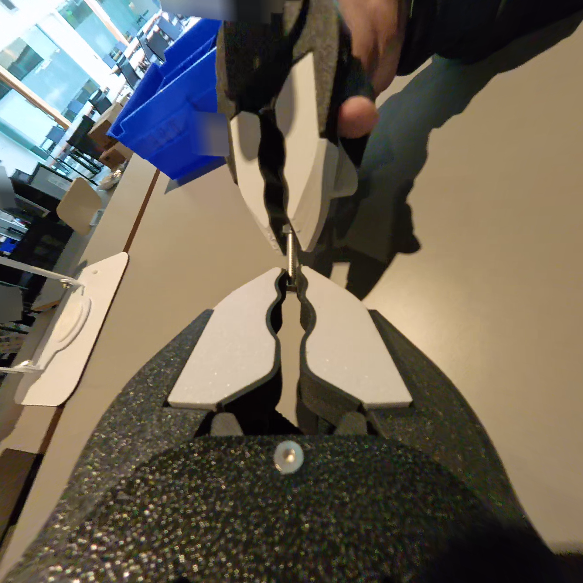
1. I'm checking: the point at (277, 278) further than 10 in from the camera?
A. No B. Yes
A.
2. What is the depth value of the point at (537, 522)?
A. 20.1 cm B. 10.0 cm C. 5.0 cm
B.
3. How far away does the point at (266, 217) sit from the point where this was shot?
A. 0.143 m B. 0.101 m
A.
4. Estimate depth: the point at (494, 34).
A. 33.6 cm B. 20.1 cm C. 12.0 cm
B.
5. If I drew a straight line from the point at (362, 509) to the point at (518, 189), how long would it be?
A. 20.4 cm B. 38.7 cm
A.
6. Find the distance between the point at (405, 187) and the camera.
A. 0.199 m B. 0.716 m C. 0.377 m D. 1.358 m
A.
